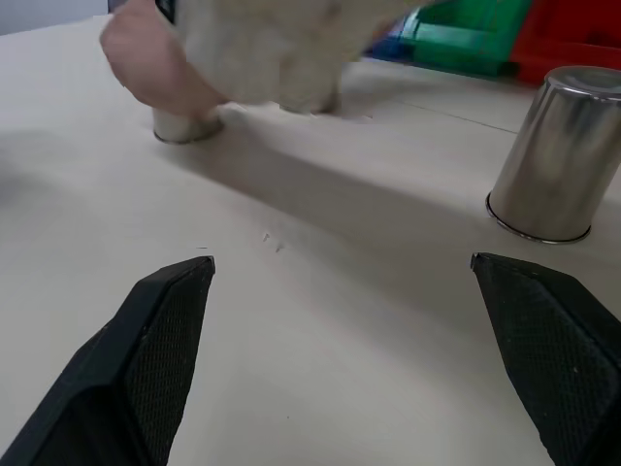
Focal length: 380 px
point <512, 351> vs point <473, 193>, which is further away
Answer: point <473, 193>
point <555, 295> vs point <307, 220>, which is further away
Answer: point <307, 220>
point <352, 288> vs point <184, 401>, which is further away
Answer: point <352, 288>
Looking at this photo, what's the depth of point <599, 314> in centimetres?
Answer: 7 centimetres
